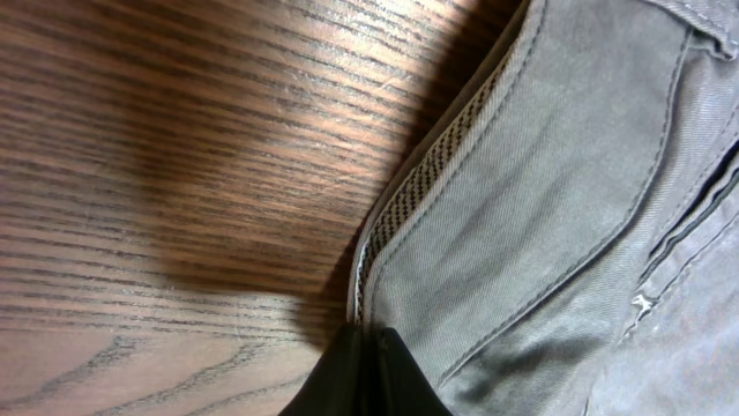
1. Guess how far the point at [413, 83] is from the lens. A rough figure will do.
9 centimetres.
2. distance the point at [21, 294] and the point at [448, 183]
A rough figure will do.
10 centimetres.
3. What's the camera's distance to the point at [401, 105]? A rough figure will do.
9 centimetres.
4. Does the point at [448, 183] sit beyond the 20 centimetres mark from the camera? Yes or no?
No.
